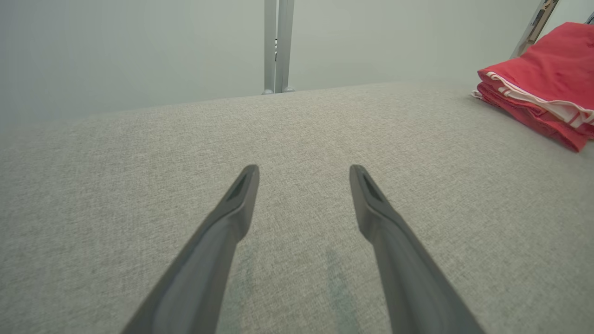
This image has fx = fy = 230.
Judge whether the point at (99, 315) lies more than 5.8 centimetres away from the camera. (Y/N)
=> Y.
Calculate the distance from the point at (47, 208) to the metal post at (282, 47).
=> About 59.7 centimetres.
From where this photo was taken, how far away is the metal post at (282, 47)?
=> About 61.5 centimetres.
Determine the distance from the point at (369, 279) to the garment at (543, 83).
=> About 44.7 centimetres.
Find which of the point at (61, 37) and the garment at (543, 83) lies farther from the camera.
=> The point at (61, 37).
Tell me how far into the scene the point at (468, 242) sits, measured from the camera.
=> About 14.9 centimetres.
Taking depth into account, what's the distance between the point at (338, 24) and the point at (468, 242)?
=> About 66.6 centimetres.
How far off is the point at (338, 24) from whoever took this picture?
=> About 64.5 centimetres.
